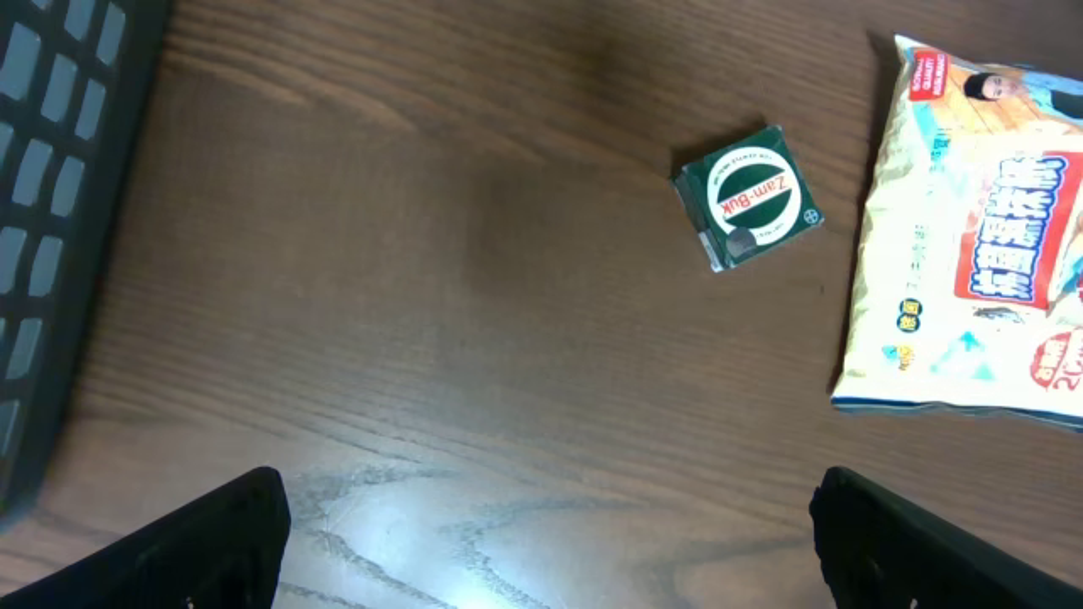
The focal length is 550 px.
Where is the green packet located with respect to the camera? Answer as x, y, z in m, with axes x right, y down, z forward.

(0.109, -0.066, 0.306)

